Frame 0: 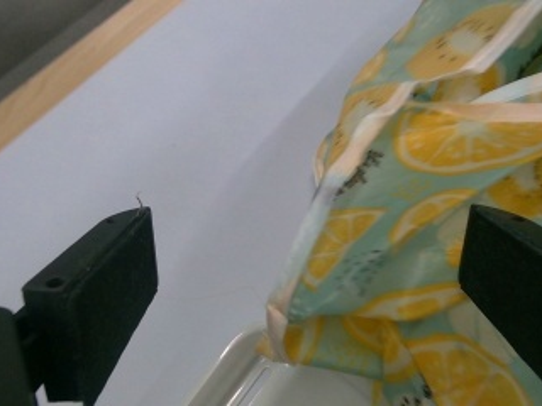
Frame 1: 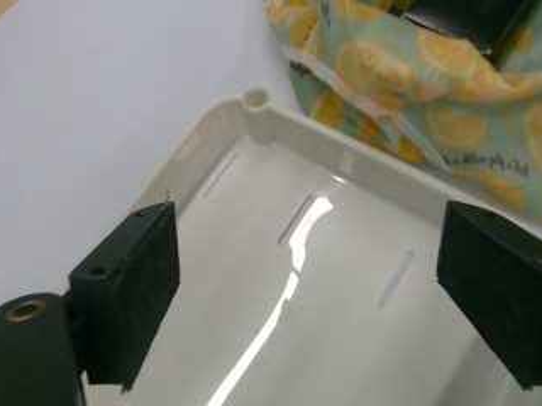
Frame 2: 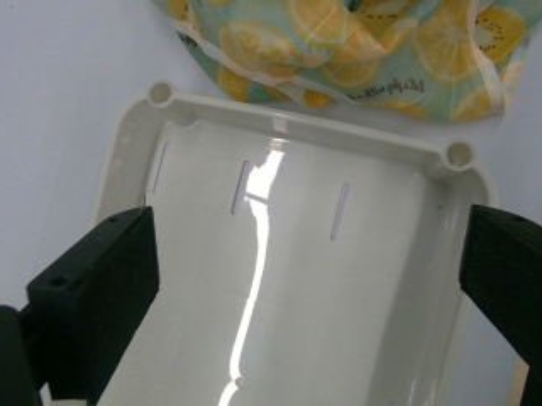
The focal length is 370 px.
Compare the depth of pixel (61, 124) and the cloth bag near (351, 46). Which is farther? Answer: pixel (61, 124)
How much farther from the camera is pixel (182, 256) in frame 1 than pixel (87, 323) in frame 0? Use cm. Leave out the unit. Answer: 14.9
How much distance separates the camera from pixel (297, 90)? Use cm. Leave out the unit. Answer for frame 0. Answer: 27.5
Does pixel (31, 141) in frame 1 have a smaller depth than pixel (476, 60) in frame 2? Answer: No
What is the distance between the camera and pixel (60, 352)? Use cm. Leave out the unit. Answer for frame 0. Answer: 6.3
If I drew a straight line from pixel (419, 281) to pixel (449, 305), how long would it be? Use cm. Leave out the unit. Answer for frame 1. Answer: 1.8
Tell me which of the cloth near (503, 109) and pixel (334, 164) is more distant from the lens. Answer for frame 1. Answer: pixel (334, 164)
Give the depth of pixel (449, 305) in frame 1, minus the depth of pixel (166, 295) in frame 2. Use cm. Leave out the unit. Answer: -5.0
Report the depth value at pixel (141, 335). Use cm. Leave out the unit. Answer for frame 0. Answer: 20.8
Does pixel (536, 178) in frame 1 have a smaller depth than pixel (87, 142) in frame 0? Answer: Yes
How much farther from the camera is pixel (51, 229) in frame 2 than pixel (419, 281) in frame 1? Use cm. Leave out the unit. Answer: 6.1
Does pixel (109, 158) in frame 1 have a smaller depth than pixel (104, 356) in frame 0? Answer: No
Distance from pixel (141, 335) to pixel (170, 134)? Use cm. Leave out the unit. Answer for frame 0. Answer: 14.2
